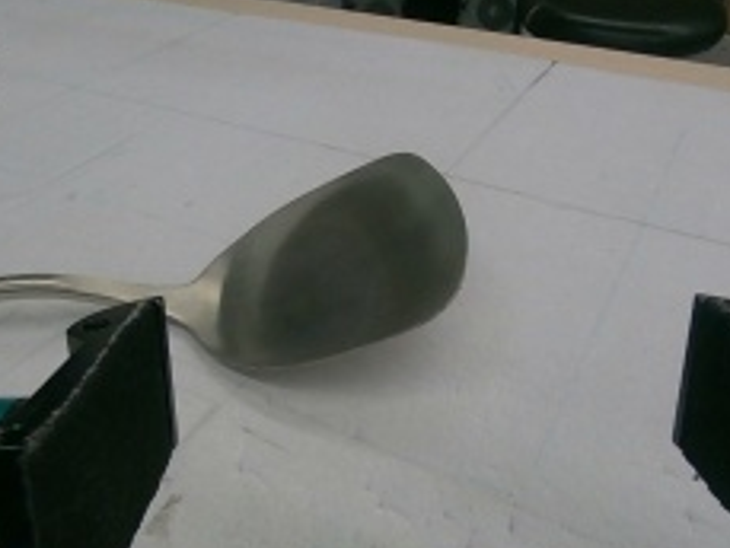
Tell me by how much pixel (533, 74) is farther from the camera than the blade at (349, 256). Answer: 6.6 in.
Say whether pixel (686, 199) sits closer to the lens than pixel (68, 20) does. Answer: Yes.
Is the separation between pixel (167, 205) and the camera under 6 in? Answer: No.
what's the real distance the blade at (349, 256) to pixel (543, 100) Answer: 7.2 in.
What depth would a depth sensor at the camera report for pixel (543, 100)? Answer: 12.6 in.
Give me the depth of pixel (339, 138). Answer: 11.6 in.
